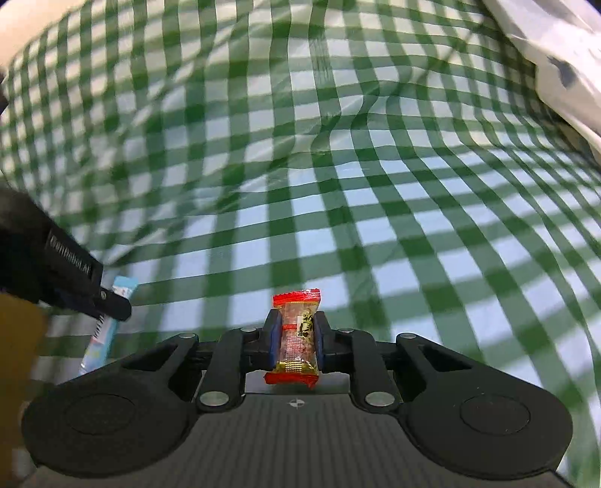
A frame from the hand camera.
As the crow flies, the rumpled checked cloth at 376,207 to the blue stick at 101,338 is 0.284m.
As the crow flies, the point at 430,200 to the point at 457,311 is 0.141m.
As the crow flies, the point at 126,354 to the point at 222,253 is 0.130m.
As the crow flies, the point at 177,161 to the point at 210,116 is 0.076m.
